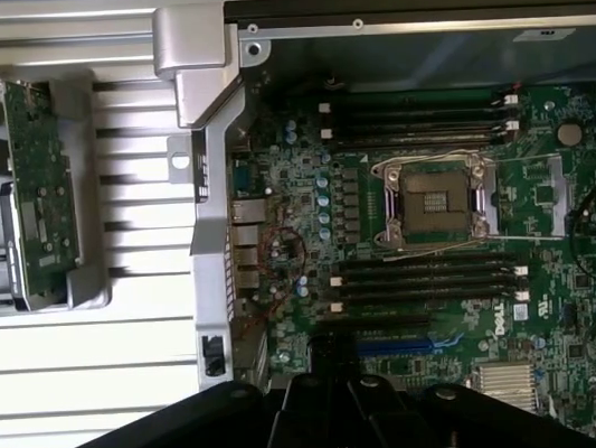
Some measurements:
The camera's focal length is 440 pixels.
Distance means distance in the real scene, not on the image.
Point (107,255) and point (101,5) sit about 21 cm from each other.
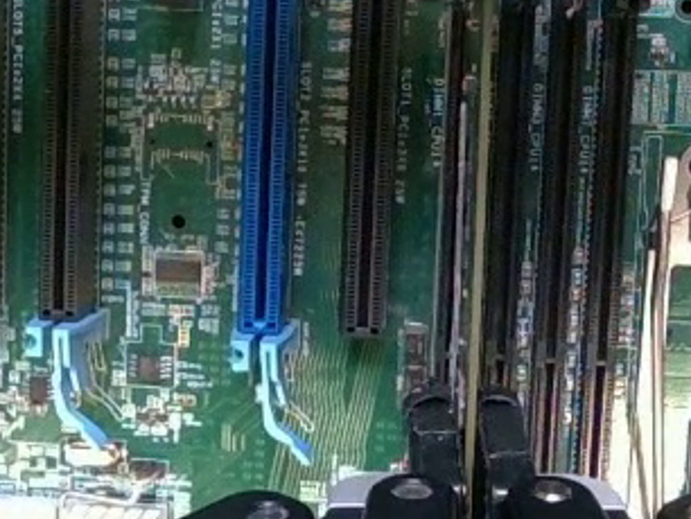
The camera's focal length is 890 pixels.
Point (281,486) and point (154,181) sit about 7 cm from each other.
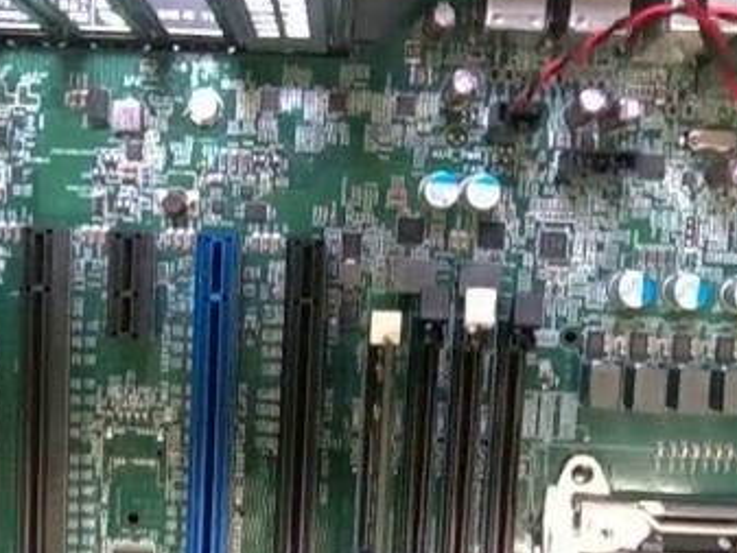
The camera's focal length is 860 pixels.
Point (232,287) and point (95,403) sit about 4 cm from each other.
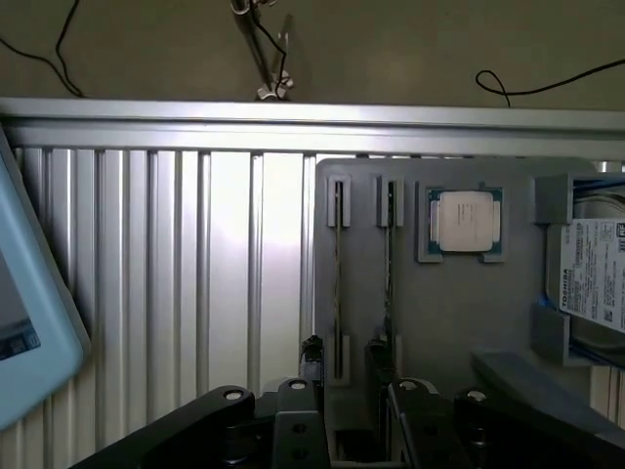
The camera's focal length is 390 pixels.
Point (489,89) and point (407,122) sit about 99 cm from each other.
